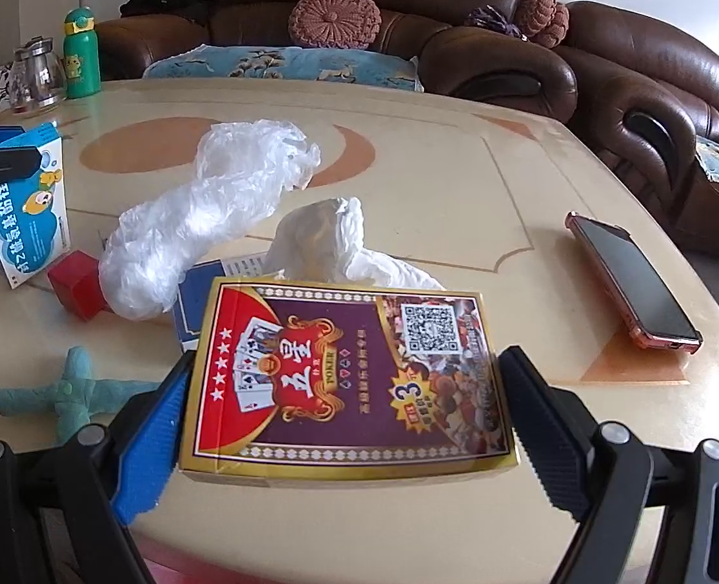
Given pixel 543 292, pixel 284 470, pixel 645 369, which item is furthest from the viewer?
pixel 543 292

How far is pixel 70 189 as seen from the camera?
1.064 feet

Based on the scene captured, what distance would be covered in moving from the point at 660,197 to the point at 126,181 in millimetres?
1549

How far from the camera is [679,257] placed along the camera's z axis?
32.9 cm

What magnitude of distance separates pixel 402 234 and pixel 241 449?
0.804ft

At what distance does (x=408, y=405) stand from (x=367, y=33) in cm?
157.4

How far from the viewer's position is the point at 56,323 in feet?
0.656

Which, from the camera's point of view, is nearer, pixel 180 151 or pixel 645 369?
pixel 645 369

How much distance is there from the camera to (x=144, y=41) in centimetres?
107.2

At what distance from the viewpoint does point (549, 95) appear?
0.966 metres

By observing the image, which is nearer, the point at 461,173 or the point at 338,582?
the point at 338,582

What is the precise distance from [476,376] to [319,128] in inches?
17.84

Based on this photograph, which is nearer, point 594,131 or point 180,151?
point 180,151

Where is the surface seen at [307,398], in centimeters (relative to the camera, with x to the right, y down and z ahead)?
(-1.3, 2.8, 10.1)

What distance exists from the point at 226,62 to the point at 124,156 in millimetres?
924

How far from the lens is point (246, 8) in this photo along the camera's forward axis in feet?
4.538

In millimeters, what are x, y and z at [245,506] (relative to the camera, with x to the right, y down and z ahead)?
(-47, 92, 145)

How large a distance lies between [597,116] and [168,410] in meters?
1.355

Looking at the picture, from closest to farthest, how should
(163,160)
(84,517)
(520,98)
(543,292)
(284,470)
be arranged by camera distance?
(84,517), (284,470), (543,292), (163,160), (520,98)

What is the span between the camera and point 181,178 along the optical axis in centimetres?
35.5

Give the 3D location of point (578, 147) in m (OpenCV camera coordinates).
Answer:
(0.371, -0.233, 0.563)

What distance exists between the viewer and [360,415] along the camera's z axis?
100 mm

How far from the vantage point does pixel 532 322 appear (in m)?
0.246
